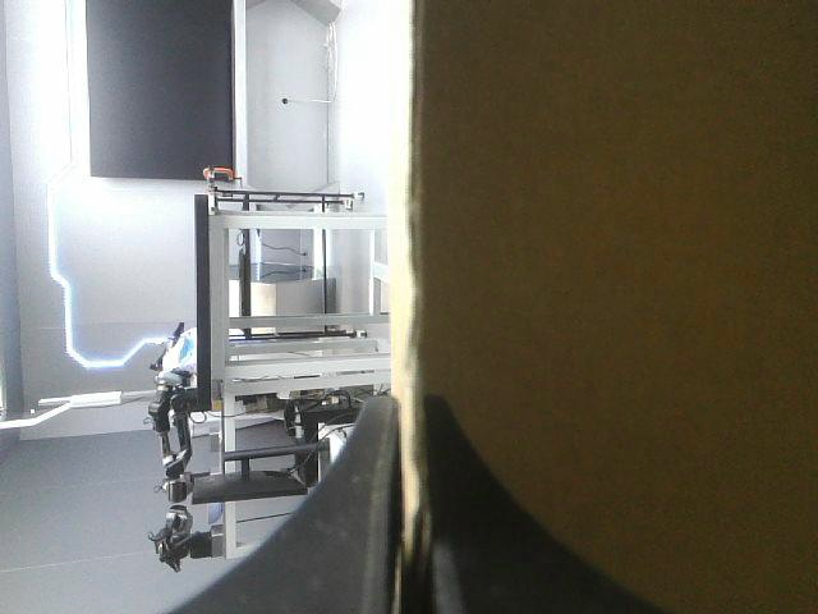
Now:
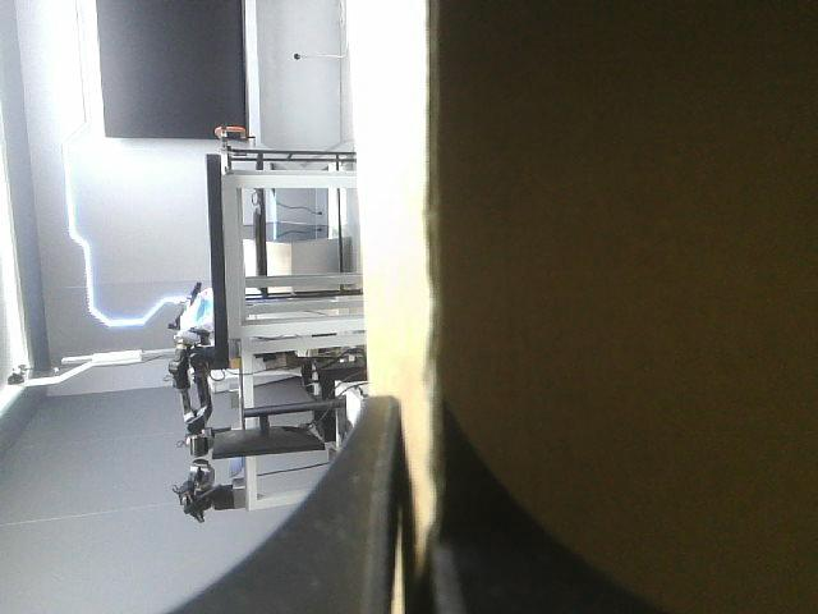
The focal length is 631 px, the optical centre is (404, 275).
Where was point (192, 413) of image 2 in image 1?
[171, 457]
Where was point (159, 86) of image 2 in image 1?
[147, 128]
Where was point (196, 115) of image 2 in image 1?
[183, 157]
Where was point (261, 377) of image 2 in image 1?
[242, 421]
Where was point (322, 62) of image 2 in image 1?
[309, 106]
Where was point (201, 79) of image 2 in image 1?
[189, 122]
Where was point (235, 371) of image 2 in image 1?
[217, 413]
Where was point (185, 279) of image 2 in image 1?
[168, 320]
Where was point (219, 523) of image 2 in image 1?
[196, 573]
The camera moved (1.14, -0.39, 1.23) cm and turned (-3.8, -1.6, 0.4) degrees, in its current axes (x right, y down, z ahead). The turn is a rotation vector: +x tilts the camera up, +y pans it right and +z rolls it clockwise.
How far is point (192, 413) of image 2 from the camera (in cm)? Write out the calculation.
Same point in image 1: (171, 457)
Lens distortion: small
With the camera's turn undone = (171, 457) rotated by (3.8, 1.6, -0.4) degrees = (196, 412)
Parallax in x = 196 − 192 = 4 px, too small to triangulate
Depth ≈ 293.5 cm
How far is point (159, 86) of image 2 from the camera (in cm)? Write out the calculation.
Same point in image 1: (147, 128)
Lens distortion: small
With the camera's turn undone = (147, 128) rotated by (3.8, 1.6, -0.4) degrees = (162, 87)
Parallax in x = 162 − 159 = 3 px, too small to triangulate
Depth ≈ 468.5 cm
